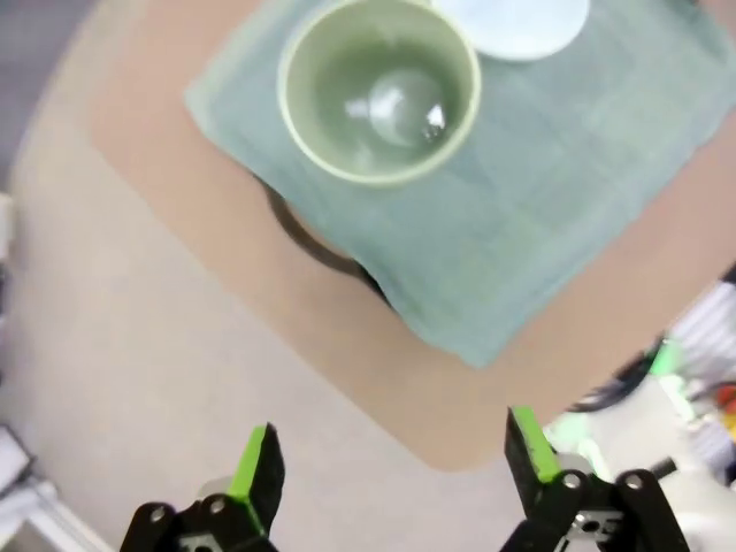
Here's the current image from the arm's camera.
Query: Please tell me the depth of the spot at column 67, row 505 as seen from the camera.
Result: 7.6 feet
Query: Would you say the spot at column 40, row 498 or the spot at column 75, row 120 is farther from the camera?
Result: The spot at column 40, row 498
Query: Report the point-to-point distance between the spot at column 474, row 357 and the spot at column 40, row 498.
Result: 11.7 feet
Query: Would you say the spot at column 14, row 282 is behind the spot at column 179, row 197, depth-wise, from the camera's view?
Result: Yes
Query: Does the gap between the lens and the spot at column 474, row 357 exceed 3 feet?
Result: No
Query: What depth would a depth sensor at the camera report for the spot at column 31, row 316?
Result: 5.4 feet
